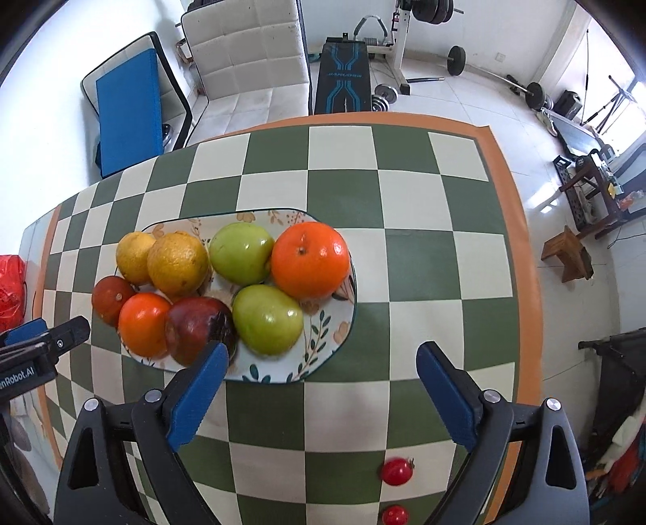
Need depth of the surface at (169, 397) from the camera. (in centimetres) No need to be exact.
7
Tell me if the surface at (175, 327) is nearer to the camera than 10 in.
Yes
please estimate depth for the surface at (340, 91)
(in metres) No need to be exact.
1.04
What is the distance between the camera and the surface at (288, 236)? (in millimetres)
184
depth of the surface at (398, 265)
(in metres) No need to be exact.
0.24
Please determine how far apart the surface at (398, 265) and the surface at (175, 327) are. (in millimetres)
208
